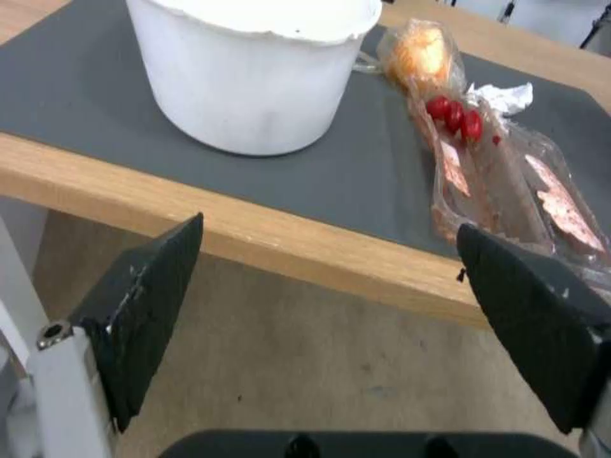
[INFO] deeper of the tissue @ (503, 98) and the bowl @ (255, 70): tissue
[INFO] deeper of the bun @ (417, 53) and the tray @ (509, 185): bun
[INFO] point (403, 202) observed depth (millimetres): 277
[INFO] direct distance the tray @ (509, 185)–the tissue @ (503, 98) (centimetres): 17.0
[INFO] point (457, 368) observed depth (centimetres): 105.6
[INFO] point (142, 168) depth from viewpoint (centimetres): 23.7
